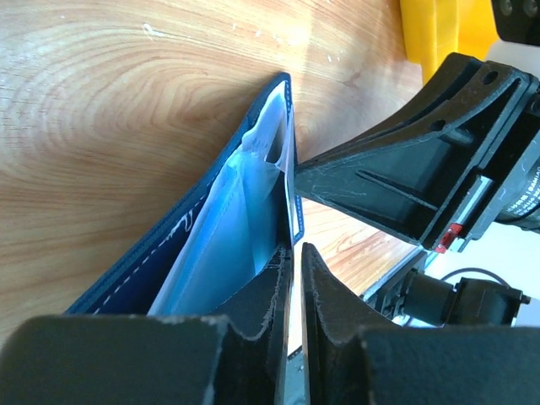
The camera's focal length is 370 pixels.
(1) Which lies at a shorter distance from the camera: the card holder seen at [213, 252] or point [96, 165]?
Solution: point [96, 165]
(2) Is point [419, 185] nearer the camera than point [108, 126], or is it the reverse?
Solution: point [108, 126]
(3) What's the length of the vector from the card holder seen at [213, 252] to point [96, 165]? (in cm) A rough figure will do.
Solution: 5 centimetres
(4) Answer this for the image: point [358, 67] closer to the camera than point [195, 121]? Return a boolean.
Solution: false
